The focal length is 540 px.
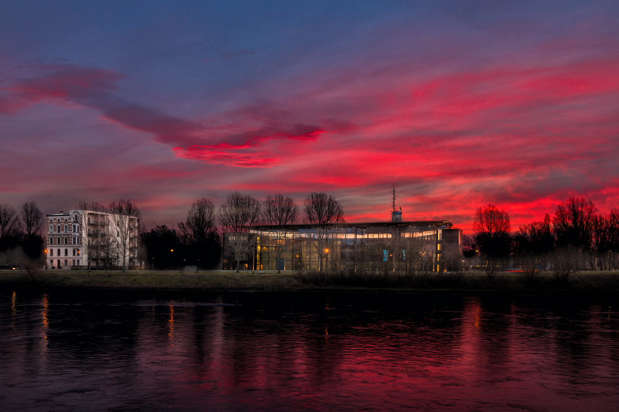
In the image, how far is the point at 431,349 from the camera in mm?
27309

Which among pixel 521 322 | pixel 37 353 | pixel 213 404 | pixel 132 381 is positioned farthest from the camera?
pixel 521 322

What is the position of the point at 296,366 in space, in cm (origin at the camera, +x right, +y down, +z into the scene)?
(-56, 670, 2266)

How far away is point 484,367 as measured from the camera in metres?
22.8

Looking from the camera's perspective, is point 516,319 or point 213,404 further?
point 516,319

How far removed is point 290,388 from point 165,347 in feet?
35.4

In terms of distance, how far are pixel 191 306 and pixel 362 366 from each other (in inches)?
1252

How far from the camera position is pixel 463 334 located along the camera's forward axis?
32551mm

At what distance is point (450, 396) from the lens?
18061 mm

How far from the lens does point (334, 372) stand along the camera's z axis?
70.4 feet

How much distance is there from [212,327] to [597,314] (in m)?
31.9

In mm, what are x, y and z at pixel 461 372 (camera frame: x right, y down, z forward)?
(6145, 6713, 21832)

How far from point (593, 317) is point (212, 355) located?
108 ft

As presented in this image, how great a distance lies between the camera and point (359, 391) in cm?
1862

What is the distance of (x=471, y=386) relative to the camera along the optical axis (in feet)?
63.9

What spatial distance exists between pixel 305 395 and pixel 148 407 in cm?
499

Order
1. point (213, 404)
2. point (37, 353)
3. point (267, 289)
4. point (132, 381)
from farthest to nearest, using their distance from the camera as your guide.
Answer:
point (267, 289) > point (37, 353) > point (132, 381) > point (213, 404)

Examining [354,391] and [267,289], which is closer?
[354,391]

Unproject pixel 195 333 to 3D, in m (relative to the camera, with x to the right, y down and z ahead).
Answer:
(-6.87, 7.66, 32.46)

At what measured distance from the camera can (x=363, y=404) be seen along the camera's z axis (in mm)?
16980

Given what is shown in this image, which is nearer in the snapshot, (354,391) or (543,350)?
(354,391)

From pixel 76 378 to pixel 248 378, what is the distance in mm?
6453

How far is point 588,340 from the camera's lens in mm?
30408
